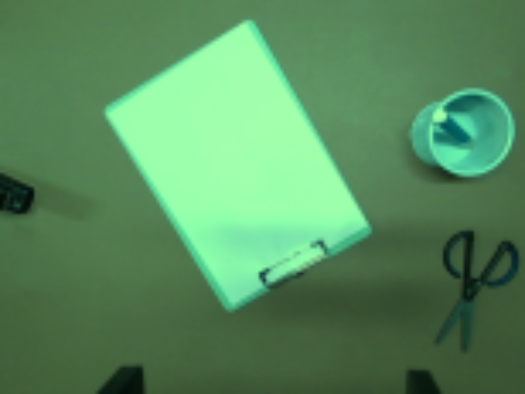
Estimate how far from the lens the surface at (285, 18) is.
0.558 meters
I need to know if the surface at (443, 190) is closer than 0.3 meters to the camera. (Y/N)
N
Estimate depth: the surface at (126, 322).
0.620 meters
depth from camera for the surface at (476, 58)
0.531 meters
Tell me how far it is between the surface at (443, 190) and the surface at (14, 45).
0.576 meters
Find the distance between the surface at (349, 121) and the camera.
0.558 meters
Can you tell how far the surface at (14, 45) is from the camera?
0.604 meters
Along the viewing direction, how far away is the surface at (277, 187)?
0.575 meters
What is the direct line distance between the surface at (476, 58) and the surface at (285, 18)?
0.240 meters
